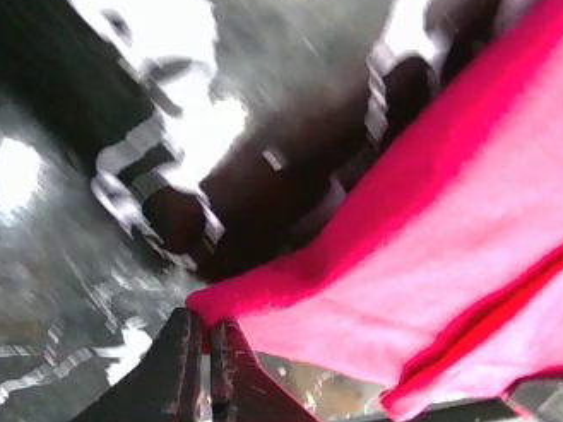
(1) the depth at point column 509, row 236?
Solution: Around 160 mm
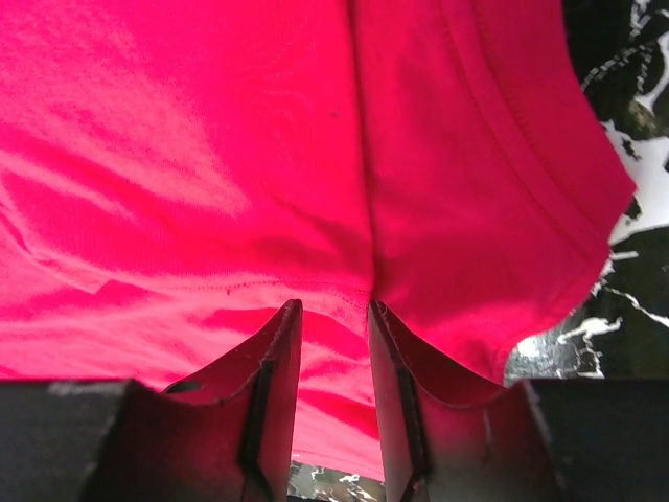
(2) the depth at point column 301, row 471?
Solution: Around 365 mm
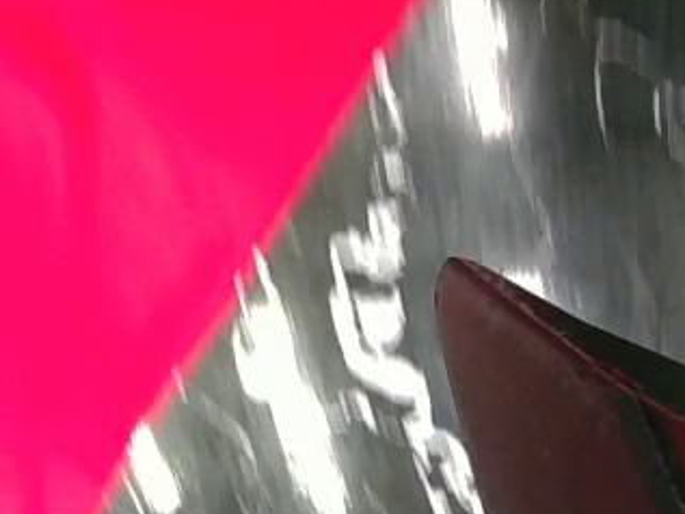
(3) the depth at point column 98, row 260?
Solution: Around 274 mm
